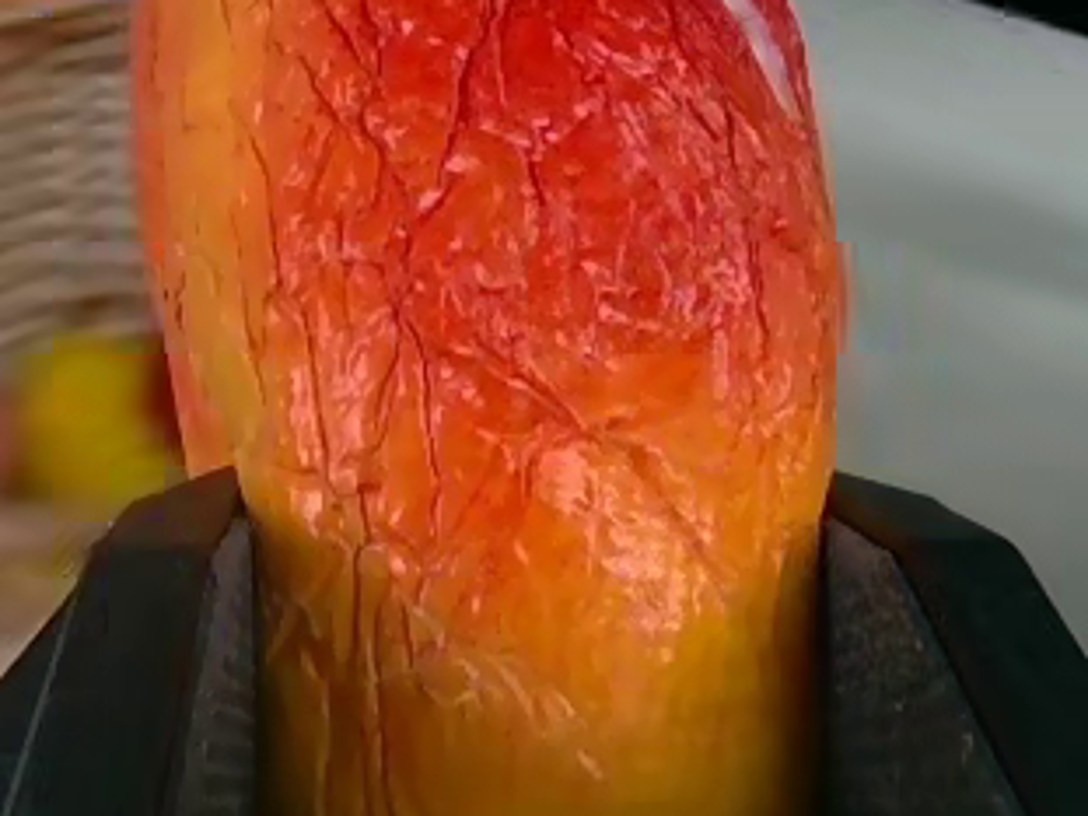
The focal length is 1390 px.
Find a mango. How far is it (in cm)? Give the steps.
Location: (495, 243)
Endpoints: (189, 456), (839, 356)
Apparent size = √((839 − 189)² + (456 − 356)²) = 658 px
True size ≈ 4.2 cm
Distance from the camera = focal length × true size / apparent size = 1390 × 4.2 / 658 = 8.9 cm
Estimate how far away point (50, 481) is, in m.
0.27
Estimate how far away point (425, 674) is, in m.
0.08
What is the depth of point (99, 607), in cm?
7.5
